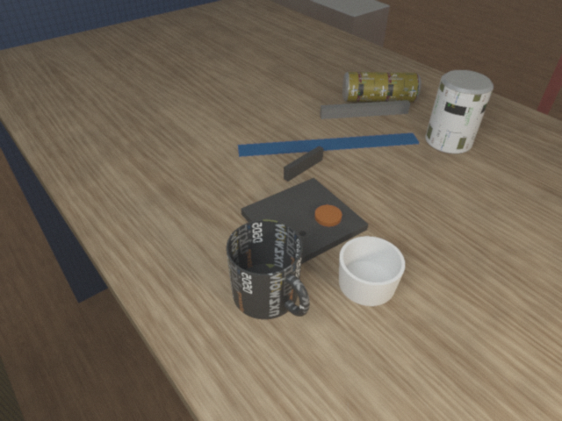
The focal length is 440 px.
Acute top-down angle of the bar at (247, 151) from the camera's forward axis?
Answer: 81 deg
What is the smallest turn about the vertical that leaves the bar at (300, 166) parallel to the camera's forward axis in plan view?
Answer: 44 deg
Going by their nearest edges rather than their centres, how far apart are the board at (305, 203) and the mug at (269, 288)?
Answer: 6 mm
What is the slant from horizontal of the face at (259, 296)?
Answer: 89 deg
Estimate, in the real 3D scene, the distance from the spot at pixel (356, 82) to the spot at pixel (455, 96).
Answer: 197 mm
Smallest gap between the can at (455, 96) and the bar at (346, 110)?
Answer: 66 mm
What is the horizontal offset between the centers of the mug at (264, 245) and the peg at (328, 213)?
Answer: 136 mm
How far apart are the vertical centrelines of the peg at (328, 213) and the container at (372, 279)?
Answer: 104 mm
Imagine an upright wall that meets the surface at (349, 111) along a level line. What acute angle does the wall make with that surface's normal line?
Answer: 88 deg
